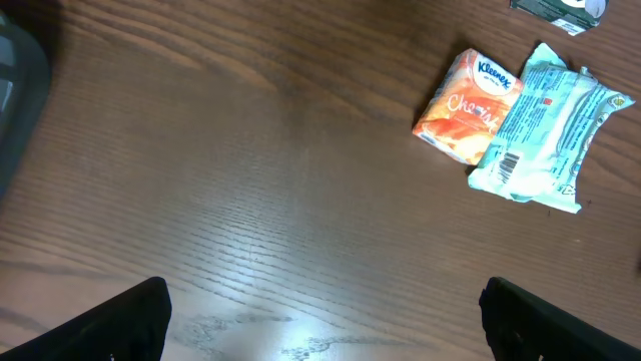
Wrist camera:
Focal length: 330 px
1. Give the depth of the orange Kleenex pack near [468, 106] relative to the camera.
Close to 24.1 cm.
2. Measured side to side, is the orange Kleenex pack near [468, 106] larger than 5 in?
no
